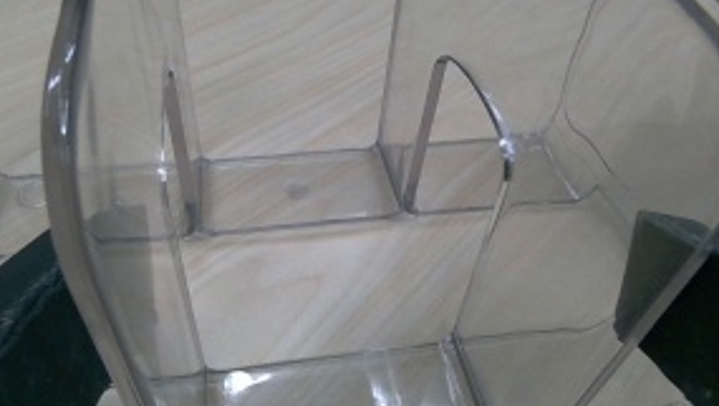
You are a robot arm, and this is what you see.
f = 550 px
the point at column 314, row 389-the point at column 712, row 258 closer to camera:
point at column 712, row 258
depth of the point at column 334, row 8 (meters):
0.33
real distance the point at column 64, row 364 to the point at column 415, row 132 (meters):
0.18
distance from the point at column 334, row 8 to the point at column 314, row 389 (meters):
0.24
